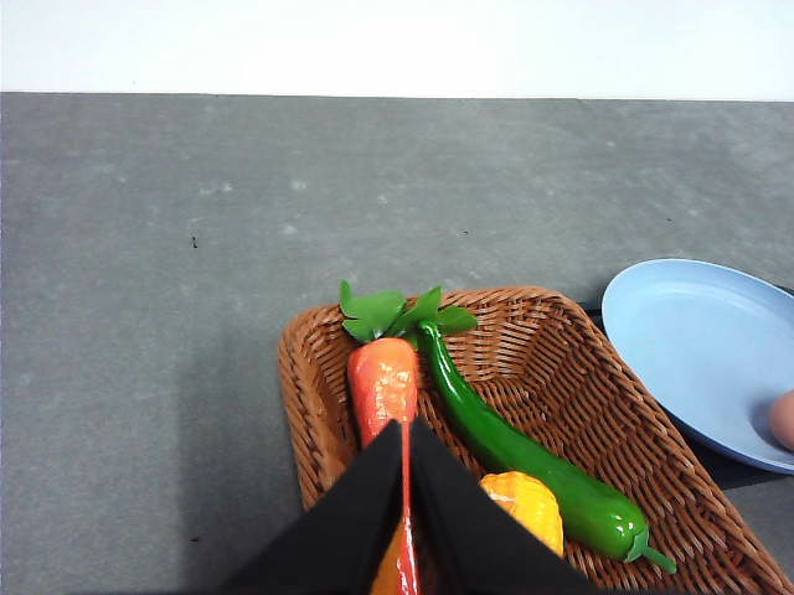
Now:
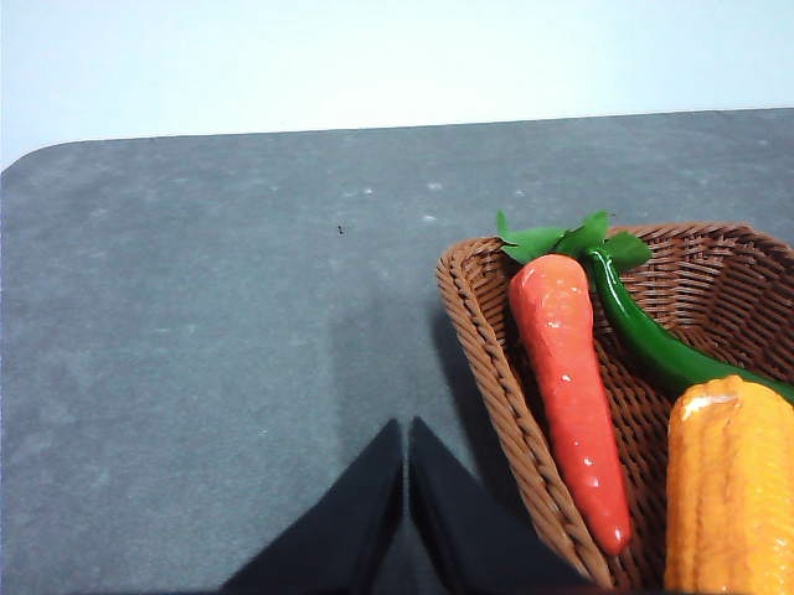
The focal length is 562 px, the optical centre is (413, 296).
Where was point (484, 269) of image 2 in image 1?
[328, 338]
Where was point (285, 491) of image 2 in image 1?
[127, 575]
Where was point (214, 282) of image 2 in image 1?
[51, 314]
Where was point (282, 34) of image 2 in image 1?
out of view
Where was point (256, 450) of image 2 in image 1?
[97, 529]
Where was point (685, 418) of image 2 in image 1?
hidden
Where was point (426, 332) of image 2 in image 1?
[275, 379]
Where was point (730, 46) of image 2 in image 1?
[594, 39]
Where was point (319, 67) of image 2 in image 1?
[173, 28]
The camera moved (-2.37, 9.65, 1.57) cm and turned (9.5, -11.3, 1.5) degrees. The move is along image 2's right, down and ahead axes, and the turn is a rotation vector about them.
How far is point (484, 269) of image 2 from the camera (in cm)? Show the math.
Same point in image 1: (328, 338)
Lens distortion: small
With the camera's turn undone = (328, 338) rotated by (-9.5, 11.3, -1.5) degrees = (441, 434)
Disparity in y = 434 - 269 = 165 px
Pixels from centre = 434 - 296 = 138 px
Depth = (focal length * move down - pixels from centre * move ahead) / disparity = (562 * 9.65 - 138 * 1.57) / 165 = (5423.3 - 216.66) / 165 = 5206.64 / 165 = 31.6 cm
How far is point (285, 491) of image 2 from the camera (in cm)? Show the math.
Same point in image 1: (127, 575)
Lens distortion: small
With the camera's turn undone = (127, 575) rotated by (-9.5, 11.3, -1.5) degrees = (243, 681)
Disparity in y = 681 - 491 = 190 px
Pixels from centre = 681 - 296 = 385 px
Depth = (focal length * move down - pixels from centre * move ahead) / disparity = (562 * 9.65 - 385 * 1.57) / 190 = (5423.3 - 604.45) / 190 = 4818.85 / 190 = 25.4 cm
